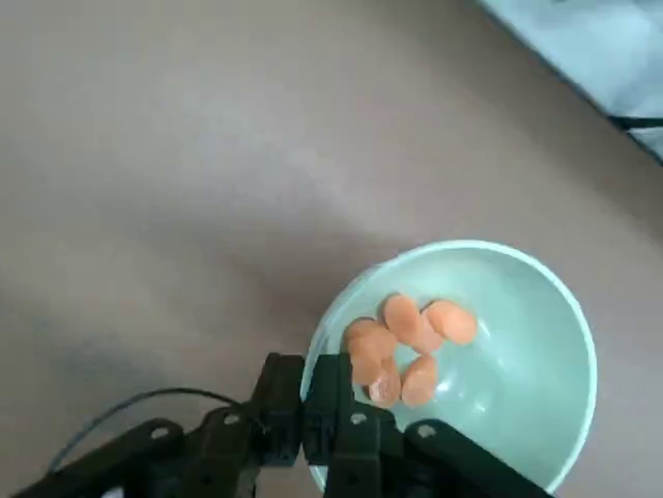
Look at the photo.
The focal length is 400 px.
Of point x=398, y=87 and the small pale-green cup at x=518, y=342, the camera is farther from point x=398, y=87.
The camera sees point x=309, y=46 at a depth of 25 cm.
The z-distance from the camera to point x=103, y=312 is 25 cm.
